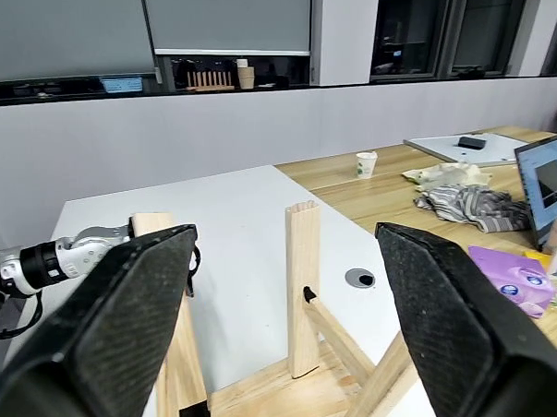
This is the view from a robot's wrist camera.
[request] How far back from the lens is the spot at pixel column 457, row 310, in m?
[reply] 0.056 metres.
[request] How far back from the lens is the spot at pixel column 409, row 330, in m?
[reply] 0.075 metres.
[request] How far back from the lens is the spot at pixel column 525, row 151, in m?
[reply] 0.628 metres.
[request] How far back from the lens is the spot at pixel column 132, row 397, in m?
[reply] 0.061 metres.
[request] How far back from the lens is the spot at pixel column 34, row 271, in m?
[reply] 0.374 metres.
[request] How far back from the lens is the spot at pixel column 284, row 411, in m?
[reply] 0.302 metres.
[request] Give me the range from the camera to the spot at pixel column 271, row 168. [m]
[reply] 1.113 metres.
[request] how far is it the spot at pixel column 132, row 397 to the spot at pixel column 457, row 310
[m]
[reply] 0.072 metres.
